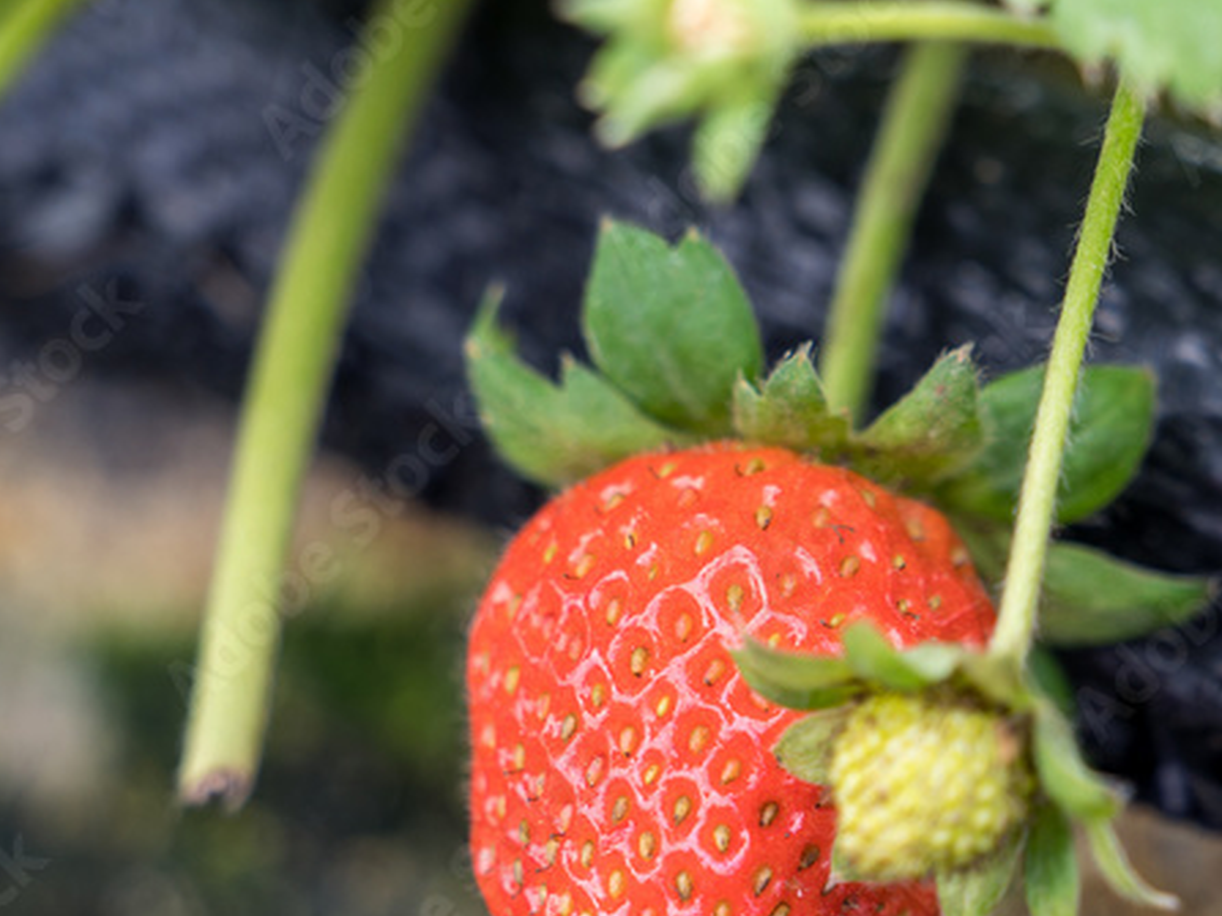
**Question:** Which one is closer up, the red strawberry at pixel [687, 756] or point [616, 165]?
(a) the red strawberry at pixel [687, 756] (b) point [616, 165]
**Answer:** a

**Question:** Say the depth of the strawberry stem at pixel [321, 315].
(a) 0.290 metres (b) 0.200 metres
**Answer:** b

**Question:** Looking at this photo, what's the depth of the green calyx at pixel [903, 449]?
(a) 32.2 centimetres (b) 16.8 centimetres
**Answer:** b

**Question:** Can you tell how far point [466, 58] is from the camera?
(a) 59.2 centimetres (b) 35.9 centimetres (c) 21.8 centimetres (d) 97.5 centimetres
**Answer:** c

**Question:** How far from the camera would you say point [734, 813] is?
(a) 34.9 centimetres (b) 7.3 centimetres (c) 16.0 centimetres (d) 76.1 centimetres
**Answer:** c

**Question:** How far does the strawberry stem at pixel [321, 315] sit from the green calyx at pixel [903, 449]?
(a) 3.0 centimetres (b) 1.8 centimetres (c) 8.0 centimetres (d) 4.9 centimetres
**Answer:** d

